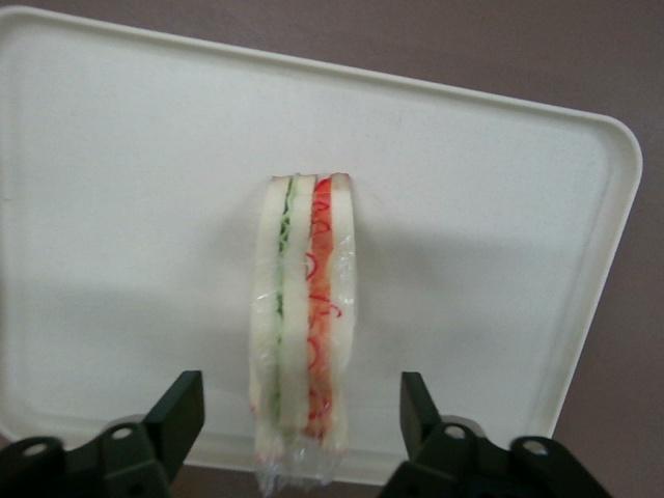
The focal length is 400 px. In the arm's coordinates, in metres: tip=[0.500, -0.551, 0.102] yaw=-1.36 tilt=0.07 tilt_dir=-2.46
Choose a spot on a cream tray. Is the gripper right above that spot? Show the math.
Cream tray: pixel (136, 208)
Where the gripper would land: (305, 370)
Offset right in the image ≈ -0.104 m
Offset up in the image ≈ 0.062 m
Image right, in the arm's axes = (cos(yaw), sin(yaw)) = (cos(-1.36), sin(-1.36)) = (0.209, -0.978)
Image up, in the arm's axes = (-sin(yaw), cos(yaw)) = (0.978, 0.209)
Move = offset right · image right + offset up · image up = -0.104 · (0.209, -0.978) + 0.062 · (0.978, 0.209) = (0.039, 0.115) m
New position = tip + move = (0.500, -0.551) + (0.039, 0.115) = (0.539, -0.436) m
Distance to move = √(0.039² + 0.115²) = 0.121 m
Lined up (within 0.02 m)? 0.121 ≥ 0.02, so no
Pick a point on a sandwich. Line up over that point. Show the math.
Sandwich: pixel (303, 323)
Where the gripper would land: (305, 370)
Offset right in the image ≈ -0.001 m
Offset up in the image ≈ 0.020 m
Image right, in the arm's axes = (cos(yaw), sin(yaw)) = (cos(-1.36), sin(-1.36)) = (0.209, -0.978)
Image up, in the arm's axes = (-sin(yaw), cos(yaw)) = (0.978, 0.209)
Move = offset right · image right + offset up · image up = -0.001 · (0.209, -0.978) + 0.020 · (0.978, 0.209) = (0.019, 0.005) m
New position = tip + move = (0.500, -0.551) + (0.019, 0.005) = (0.519, -0.546) m
Distance to move = √(0.019² + 0.005²) = 0.01965 m
Already lined up (within 0.02 m)? 0.01965 < 0.02, so yes
